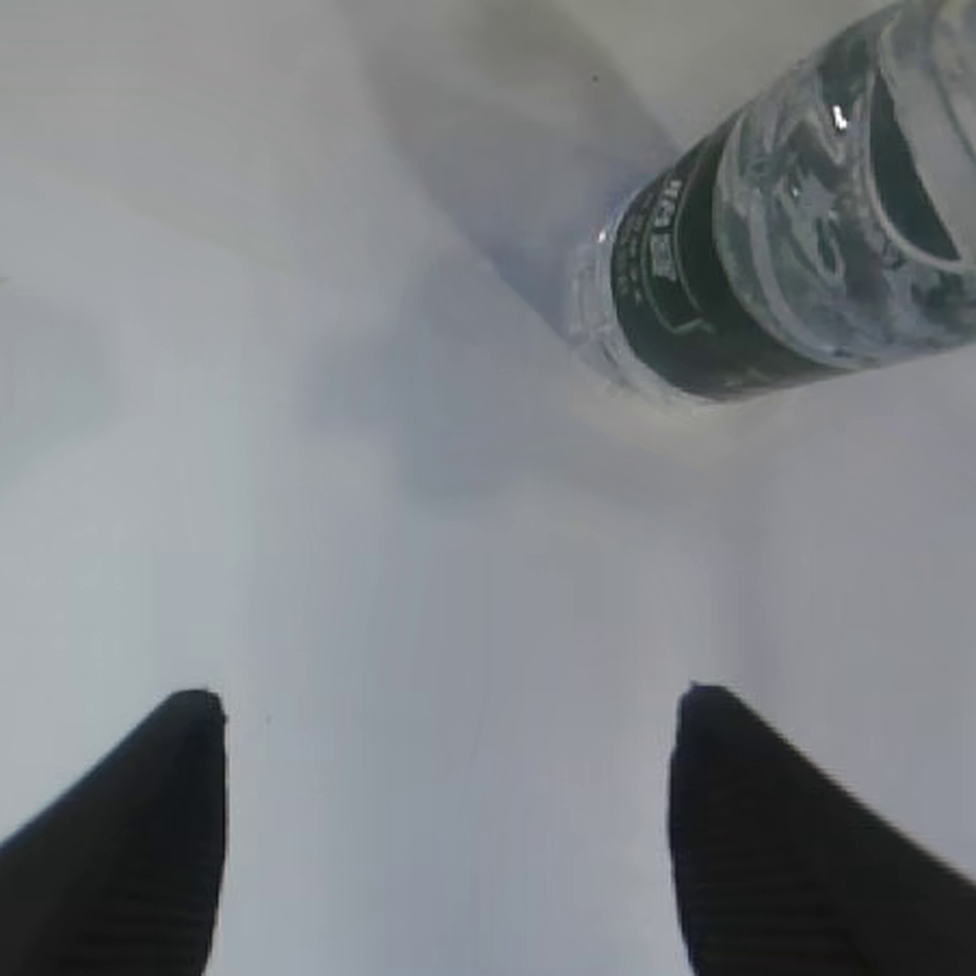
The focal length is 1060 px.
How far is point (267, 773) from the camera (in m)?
0.263
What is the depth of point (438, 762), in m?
0.272
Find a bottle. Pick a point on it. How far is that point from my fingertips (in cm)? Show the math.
Where the fingertips would meet: pixel (452, 765), depth ≈ 12.0 cm
Bottle: pixel (918, 189), depth ≈ 16.1 cm
Forward = object depth − fingertip depth = 16.1 − 12.0 = 4.1 cm
Right of the fingertips ≈ 7.1 cm
Down from the fingertips ≈ -7.6 cm
Straight-line distance = √(forward² + right² + down²) = √(4.1² + 7.1² + (-7.6)²) = 11.2 cm
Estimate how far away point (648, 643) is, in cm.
28.5
